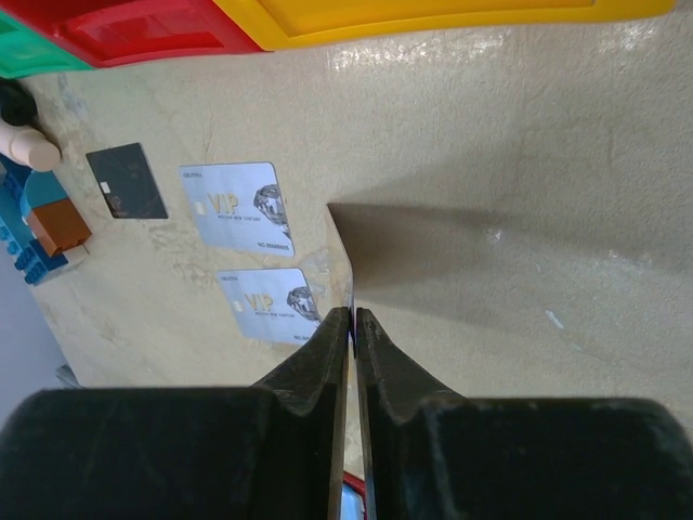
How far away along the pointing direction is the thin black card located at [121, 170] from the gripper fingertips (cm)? Approximately 16.7 cm
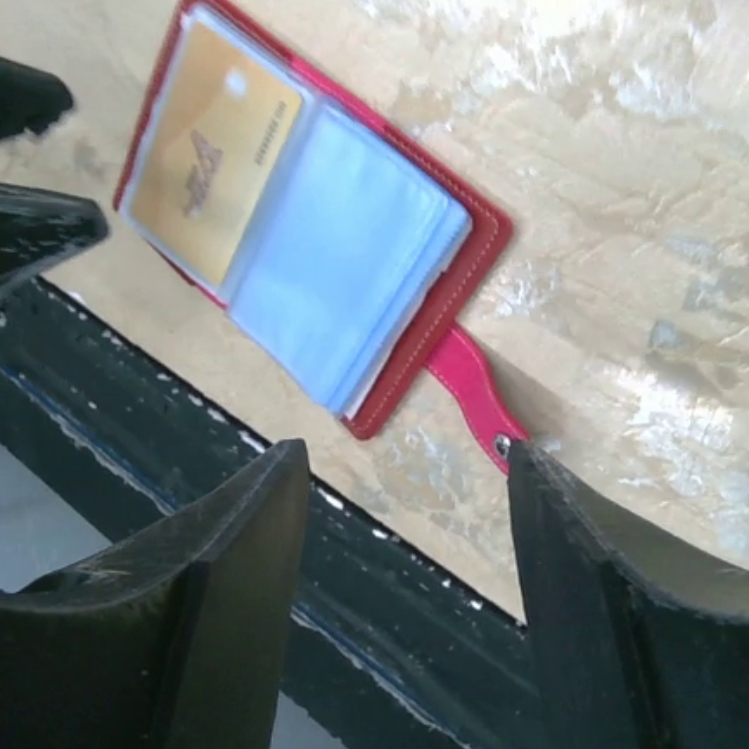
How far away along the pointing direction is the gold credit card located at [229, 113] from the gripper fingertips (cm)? Approximately 15.3 cm
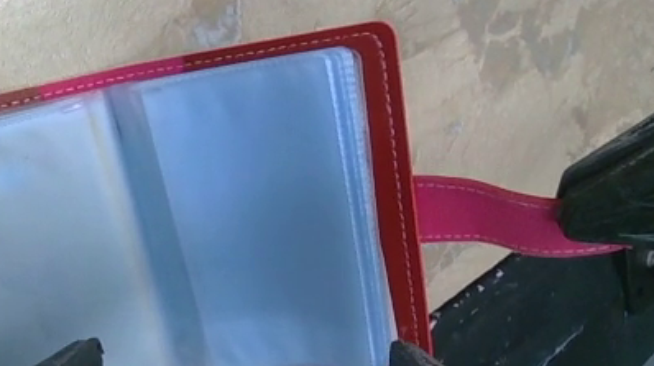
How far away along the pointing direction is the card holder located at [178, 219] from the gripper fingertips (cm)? Approximately 5.3 cm
